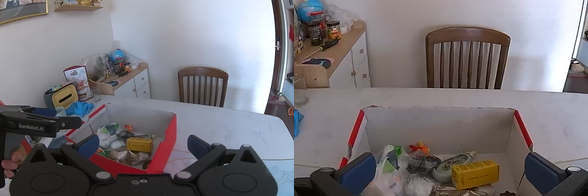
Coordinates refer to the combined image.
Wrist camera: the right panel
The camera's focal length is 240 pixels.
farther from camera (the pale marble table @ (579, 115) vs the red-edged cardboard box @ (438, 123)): the pale marble table
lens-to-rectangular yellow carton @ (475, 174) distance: 34.6 centimetres
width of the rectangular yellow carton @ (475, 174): 4.0 centimetres
